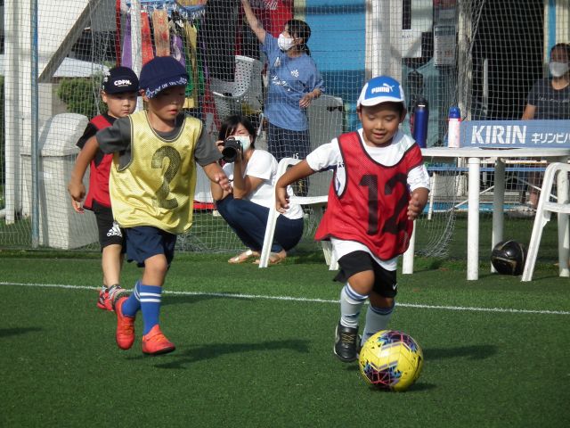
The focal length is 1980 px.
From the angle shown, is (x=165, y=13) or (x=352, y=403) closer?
(x=352, y=403)

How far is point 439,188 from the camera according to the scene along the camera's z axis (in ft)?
84.5

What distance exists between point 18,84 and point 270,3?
374 cm

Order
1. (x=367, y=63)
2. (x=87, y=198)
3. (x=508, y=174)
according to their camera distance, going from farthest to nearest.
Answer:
(x=508, y=174) > (x=367, y=63) > (x=87, y=198)

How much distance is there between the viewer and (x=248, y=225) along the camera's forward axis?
19.1m

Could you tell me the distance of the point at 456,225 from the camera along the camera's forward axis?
996 inches

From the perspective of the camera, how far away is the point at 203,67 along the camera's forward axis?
76.4 feet

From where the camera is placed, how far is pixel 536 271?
17.8m

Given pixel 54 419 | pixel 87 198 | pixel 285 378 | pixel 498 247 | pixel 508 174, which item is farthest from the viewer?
pixel 508 174

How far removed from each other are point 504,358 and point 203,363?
1631 millimetres

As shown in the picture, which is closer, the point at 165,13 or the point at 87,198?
the point at 87,198

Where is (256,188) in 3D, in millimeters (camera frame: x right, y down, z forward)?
(-281, -247, 19202)

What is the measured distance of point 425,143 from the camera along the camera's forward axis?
1702cm

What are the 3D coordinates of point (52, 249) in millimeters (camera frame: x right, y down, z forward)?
(-2518, 382, 21448)

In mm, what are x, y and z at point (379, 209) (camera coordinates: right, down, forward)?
(493, -25, 10264)

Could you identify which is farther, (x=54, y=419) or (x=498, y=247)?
(x=498, y=247)

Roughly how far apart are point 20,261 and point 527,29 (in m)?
10.9

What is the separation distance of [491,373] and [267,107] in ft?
43.3

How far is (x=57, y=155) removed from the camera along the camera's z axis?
21651 millimetres

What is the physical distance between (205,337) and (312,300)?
9.00ft

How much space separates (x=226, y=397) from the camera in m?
9.02

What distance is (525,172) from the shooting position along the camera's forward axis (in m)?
23.7

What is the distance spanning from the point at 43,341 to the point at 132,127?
163cm
